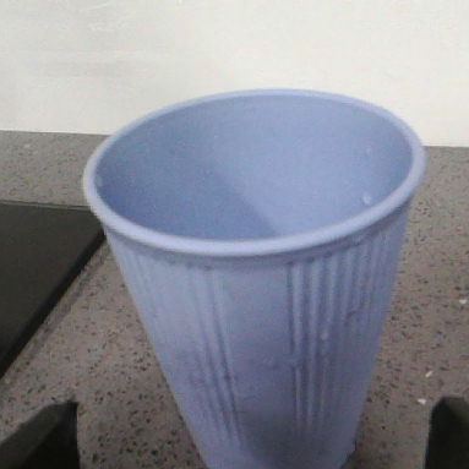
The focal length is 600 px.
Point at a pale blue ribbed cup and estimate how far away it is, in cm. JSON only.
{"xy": [251, 208], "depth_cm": 19.0}
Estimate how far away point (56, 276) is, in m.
0.284
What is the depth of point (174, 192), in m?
0.176
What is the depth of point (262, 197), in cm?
18.8
